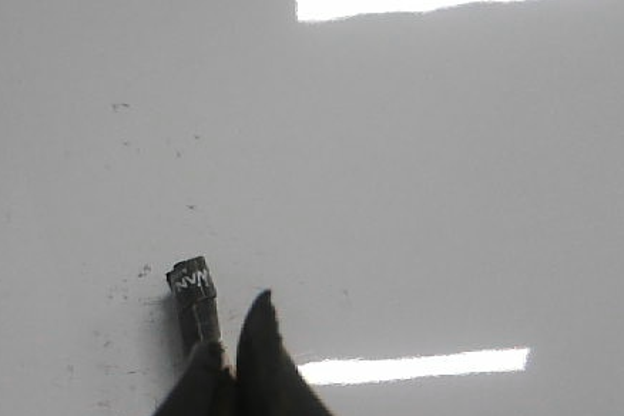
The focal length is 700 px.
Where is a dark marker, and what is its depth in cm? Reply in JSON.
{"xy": [194, 294], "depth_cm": 32.0}
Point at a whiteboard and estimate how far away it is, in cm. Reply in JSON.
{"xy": [0, 134], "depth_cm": 37.2}
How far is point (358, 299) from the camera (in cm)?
34.9
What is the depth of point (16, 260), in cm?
35.5
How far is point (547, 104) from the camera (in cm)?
37.3
